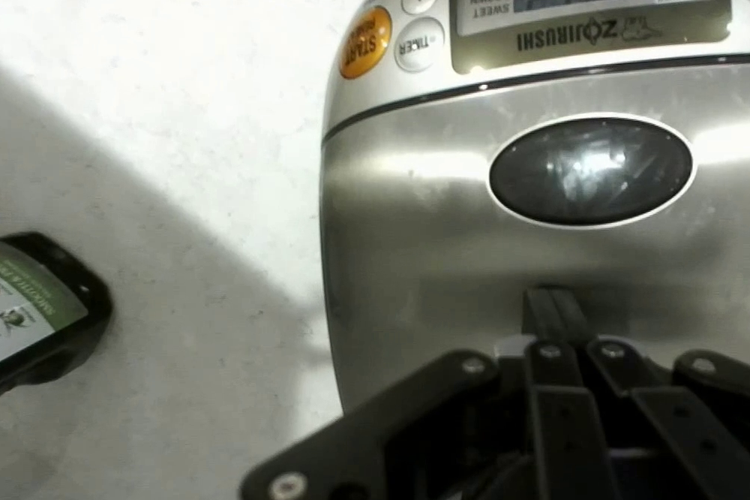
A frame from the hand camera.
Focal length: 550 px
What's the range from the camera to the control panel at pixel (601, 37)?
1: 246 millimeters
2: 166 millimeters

2: 166 millimeters

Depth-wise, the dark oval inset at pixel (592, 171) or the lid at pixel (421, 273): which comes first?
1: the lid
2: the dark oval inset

2: the dark oval inset

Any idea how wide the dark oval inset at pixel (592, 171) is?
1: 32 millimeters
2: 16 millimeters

1: 32 millimeters

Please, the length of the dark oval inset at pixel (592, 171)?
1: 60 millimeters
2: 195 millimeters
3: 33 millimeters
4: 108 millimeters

1: 60 millimeters

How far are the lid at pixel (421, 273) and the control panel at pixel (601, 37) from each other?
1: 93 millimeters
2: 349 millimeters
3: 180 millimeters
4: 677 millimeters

1: 93 millimeters

